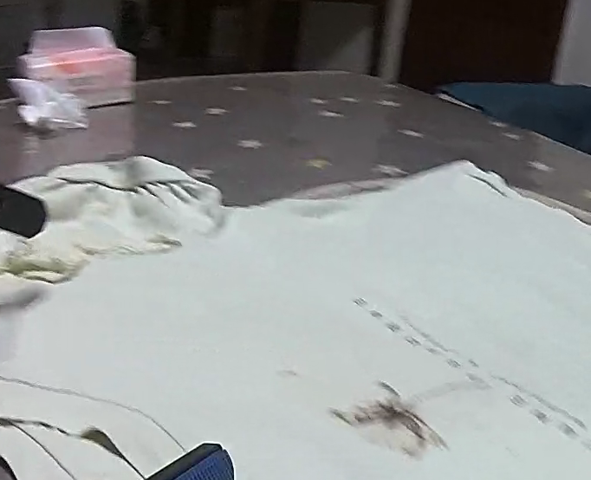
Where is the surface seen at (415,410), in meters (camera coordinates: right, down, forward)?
(0.048, 0.069, 0.253)

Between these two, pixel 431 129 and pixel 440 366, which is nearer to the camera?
pixel 440 366

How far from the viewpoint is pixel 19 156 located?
53.2 centimetres

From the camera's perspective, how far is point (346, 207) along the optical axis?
45.5cm

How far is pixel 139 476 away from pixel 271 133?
446 millimetres

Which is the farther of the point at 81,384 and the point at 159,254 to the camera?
the point at 159,254

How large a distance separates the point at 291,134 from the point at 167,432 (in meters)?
0.432

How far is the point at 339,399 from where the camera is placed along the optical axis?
25.7 cm

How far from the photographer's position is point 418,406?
0.836 ft

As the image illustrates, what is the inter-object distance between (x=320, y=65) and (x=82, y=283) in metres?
3.239

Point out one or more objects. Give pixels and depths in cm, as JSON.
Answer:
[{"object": "pale green T-shirt", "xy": [442, 335], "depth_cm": 30.8}, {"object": "sleeve", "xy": [95, 214], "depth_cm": 40.4}]

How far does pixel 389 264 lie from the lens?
379 millimetres

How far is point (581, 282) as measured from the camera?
374 millimetres

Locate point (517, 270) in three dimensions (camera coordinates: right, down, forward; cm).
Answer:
(13.7, 1.8, 38.3)

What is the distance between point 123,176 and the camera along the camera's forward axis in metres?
0.417

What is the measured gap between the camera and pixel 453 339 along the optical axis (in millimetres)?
306

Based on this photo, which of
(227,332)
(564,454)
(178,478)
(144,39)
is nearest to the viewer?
(178,478)

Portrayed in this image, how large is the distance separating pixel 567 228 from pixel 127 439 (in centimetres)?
36.3
